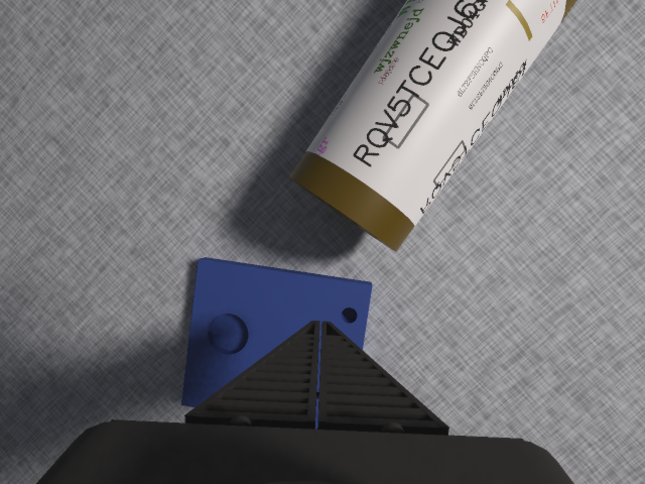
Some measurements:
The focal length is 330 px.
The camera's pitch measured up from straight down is 5 degrees.
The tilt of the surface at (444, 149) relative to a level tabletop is 39 degrees.
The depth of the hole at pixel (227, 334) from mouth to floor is 0.2 inches.
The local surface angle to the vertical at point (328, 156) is 55 degrees.
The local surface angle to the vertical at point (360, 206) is 82 degrees.
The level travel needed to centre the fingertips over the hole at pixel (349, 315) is 0.6 inches.
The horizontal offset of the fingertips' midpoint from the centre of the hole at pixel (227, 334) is 2.5 inches.
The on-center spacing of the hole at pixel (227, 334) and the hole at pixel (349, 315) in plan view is 2.9 inches.
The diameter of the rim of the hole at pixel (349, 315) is 0.4 inches.
